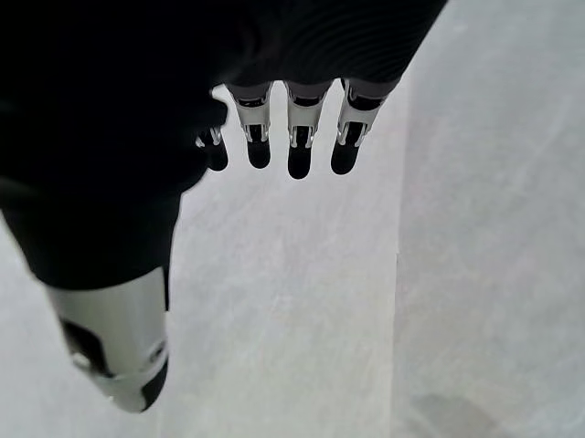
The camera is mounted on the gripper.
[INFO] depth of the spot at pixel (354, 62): 8 centimetres
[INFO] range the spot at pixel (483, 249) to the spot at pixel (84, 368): 38 centimetres
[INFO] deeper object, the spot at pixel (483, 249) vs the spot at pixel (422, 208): the spot at pixel (422, 208)
